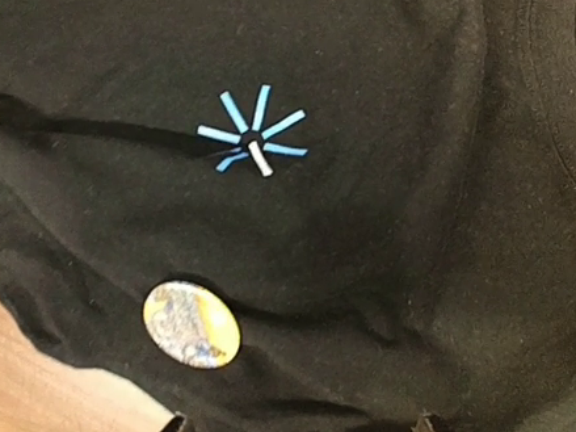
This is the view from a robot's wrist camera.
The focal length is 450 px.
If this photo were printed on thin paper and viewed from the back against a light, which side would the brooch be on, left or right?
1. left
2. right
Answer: 2.
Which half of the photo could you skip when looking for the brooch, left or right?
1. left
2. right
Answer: 2.
